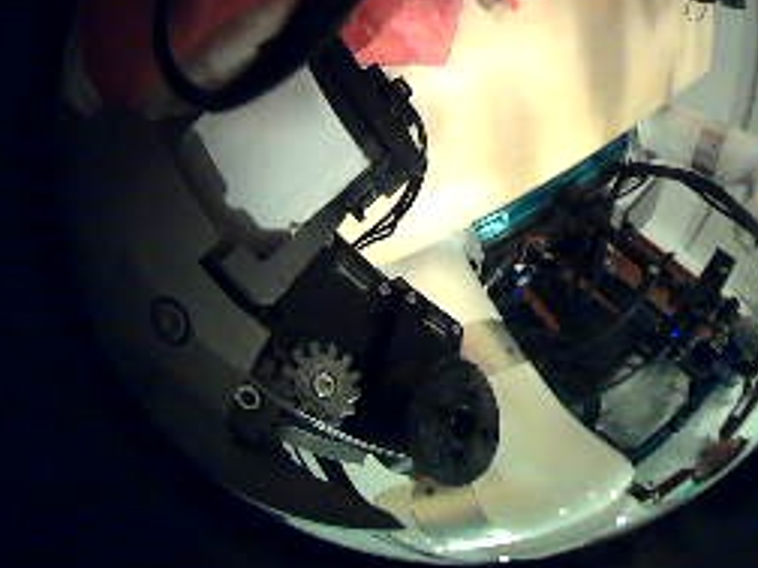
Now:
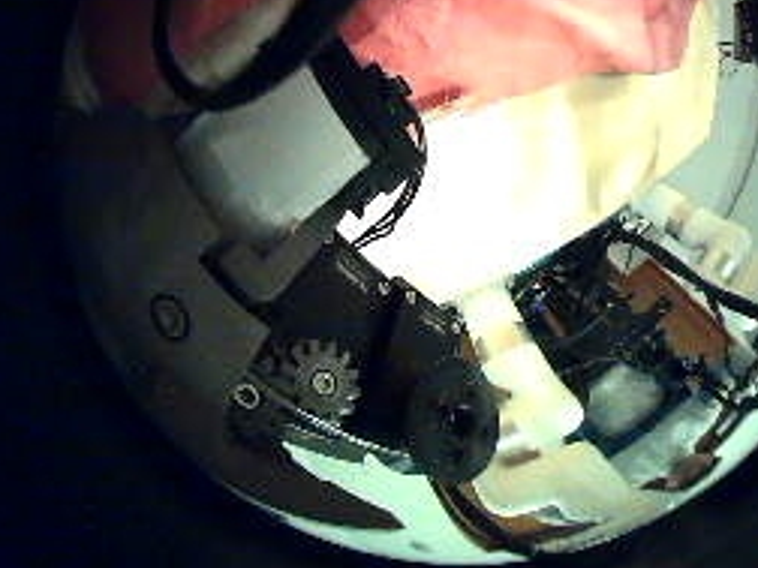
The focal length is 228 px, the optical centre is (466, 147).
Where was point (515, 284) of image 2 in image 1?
[487, 256]
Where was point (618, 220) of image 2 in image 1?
[626, 161]
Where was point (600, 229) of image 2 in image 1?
[601, 173]
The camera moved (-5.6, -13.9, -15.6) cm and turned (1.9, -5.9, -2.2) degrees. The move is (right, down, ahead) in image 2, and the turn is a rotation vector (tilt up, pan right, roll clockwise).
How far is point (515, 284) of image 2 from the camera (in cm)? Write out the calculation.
In image 1: (487, 256)
Lens distortion: too large to triangulate
Estimated depth ≈ 46.4 cm
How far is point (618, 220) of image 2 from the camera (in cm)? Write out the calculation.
In image 1: (626, 161)
Lens distortion: too large to triangulate
Estimated depth ≈ 50.1 cm
